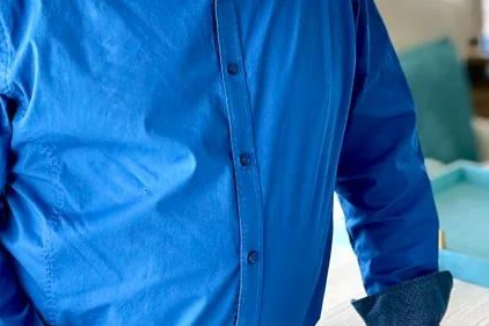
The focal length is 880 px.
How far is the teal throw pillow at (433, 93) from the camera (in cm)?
265.8
